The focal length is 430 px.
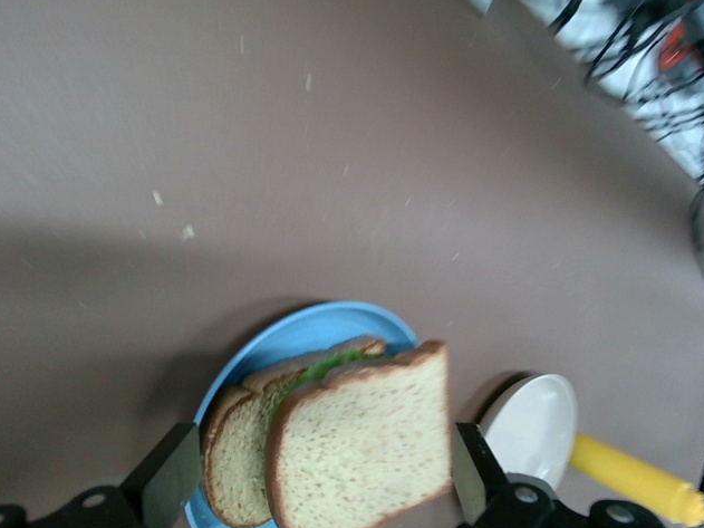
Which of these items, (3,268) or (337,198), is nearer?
(3,268)

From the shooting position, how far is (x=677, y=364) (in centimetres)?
82.2

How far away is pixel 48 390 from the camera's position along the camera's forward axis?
225 millimetres

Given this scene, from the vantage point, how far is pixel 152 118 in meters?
0.233

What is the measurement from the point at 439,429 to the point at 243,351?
0.141 m

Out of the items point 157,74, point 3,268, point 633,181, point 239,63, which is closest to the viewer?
point 3,268

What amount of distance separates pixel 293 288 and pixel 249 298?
3.3 centimetres

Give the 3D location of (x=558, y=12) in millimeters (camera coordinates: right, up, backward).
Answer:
(203, 246, -421)

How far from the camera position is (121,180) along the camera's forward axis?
0.751 ft

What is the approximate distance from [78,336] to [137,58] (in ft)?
0.490

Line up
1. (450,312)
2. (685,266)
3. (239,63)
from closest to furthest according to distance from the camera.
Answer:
(239,63) < (450,312) < (685,266)

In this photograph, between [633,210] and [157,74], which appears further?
[633,210]

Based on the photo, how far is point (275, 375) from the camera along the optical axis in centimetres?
28.0

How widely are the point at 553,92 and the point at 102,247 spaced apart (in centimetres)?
43.1

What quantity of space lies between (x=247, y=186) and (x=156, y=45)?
8.8cm

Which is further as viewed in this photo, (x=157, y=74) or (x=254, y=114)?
(x=254, y=114)

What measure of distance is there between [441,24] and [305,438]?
0.316m

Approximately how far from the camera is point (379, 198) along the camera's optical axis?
1.087 feet

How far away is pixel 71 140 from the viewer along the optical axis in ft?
0.700

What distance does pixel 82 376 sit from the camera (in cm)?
23.3

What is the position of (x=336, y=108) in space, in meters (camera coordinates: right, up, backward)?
(-0.011, 0.106, -0.296)

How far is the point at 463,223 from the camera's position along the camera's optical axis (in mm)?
391

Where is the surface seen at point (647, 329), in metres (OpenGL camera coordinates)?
(0.484, -0.108, -0.697)
